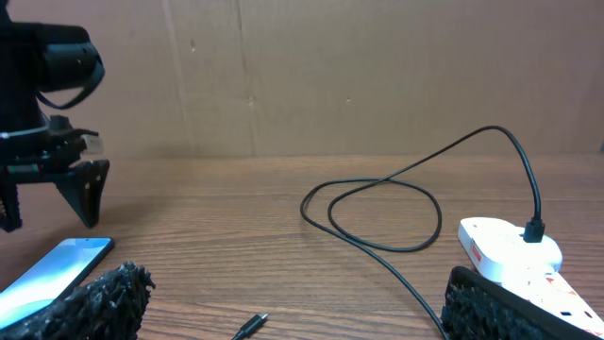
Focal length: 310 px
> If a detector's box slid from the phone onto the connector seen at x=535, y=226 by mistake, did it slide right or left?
right
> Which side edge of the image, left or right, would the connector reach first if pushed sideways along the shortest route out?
right
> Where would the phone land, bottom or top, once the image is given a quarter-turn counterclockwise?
bottom
